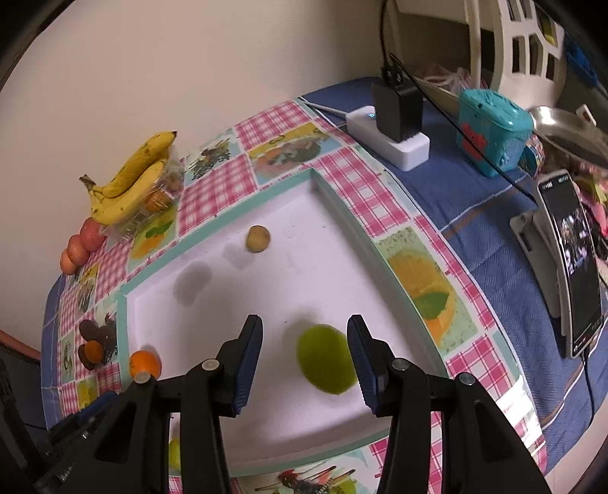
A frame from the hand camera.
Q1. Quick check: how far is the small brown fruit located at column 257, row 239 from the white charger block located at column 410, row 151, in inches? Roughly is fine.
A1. The distance from the small brown fruit located at column 257, row 239 to the white charger block located at column 410, row 151 is 7 inches.

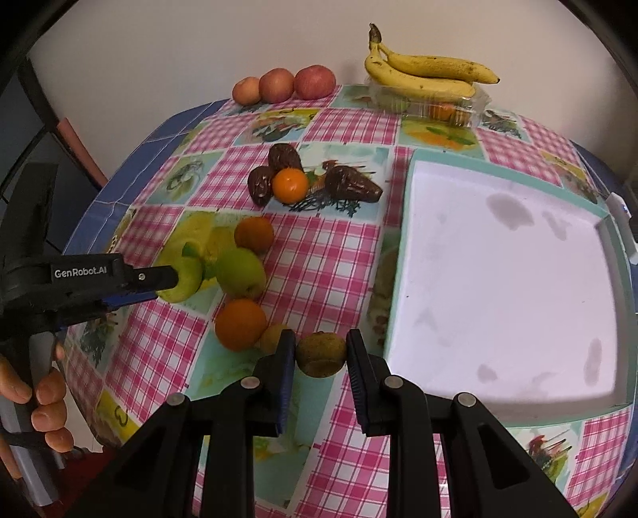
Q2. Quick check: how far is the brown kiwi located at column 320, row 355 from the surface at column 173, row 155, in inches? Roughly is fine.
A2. The distance from the brown kiwi located at column 320, row 355 to the surface at column 173, row 155 is 19 inches.

